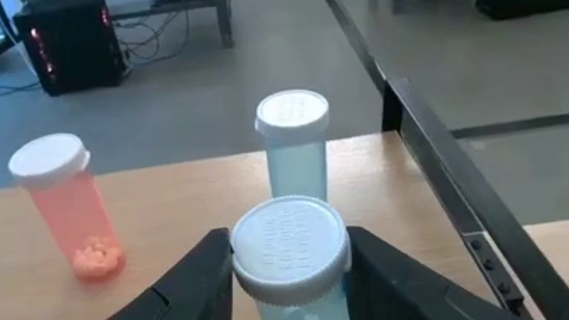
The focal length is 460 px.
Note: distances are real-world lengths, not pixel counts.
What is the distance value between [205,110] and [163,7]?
3.500 ft

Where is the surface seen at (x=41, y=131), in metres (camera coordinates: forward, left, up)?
(2.336, 1.306, 0.155)

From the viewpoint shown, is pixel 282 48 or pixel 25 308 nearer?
pixel 25 308

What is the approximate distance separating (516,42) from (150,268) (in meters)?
2.86

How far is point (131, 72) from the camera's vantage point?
2.80 meters

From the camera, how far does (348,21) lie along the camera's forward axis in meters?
3.10

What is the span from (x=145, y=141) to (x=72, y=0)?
40.97 inches

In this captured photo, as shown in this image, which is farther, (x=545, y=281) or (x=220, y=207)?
(x=220, y=207)

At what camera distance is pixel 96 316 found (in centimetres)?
17.5

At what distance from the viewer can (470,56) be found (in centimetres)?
253.6

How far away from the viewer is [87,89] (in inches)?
106.14

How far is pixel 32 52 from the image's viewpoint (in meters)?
2.53

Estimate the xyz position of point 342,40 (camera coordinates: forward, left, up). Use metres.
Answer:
(2.859, -0.351, 0.739)

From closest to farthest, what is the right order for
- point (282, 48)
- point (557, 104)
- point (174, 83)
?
point (557, 104), point (174, 83), point (282, 48)

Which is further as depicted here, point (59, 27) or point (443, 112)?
point (59, 27)

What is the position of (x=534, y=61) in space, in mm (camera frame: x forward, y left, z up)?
(2441, -1279, 507)

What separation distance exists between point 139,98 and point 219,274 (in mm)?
2596

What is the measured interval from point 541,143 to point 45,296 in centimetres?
203.0

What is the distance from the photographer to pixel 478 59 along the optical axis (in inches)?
98.35

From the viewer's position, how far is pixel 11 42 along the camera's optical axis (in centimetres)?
324.7

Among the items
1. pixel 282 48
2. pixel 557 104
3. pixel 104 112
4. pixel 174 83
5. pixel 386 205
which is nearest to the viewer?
pixel 386 205

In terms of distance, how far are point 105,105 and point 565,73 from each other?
2370mm

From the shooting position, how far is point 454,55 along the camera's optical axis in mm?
2569
